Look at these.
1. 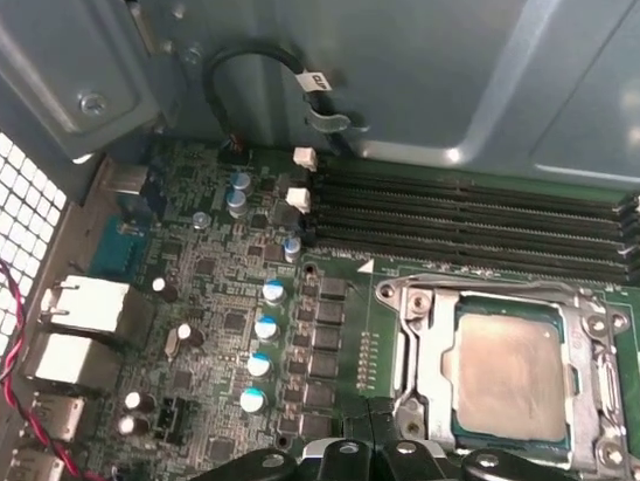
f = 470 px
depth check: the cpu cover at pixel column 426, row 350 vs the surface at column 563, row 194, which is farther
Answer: The surface at column 563, row 194
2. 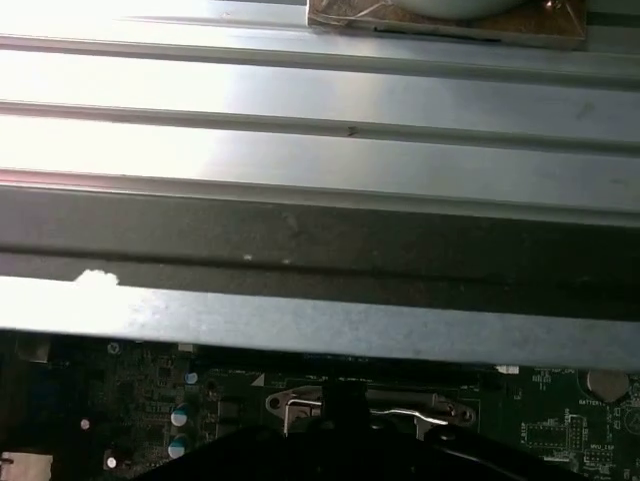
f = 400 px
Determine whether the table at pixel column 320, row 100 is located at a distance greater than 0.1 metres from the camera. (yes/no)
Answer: Yes
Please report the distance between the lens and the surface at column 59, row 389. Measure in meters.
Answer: Around 0.191 metres
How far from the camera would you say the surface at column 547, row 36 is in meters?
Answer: Around 0.223 metres
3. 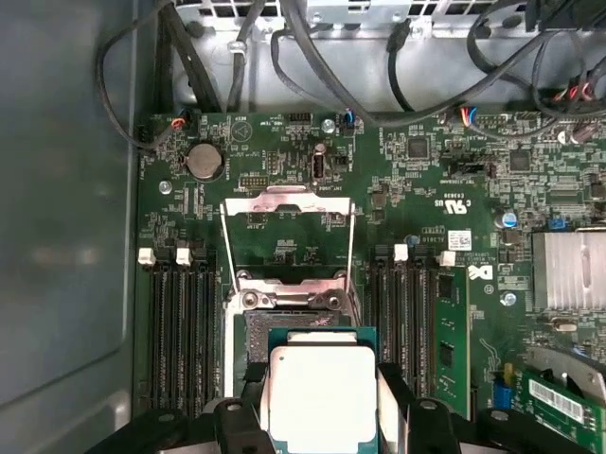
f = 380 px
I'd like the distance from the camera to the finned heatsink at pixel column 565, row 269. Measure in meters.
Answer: Around 0.198 metres
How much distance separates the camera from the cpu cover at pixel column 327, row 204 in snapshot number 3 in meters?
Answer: Around 0.214 metres
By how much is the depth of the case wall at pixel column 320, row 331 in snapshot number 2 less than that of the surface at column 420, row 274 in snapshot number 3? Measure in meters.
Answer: 0.154 metres
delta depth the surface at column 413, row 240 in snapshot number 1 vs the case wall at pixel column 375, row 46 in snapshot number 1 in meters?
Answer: Around 0.035 metres
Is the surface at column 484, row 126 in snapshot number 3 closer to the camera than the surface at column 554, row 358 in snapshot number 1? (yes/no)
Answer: No
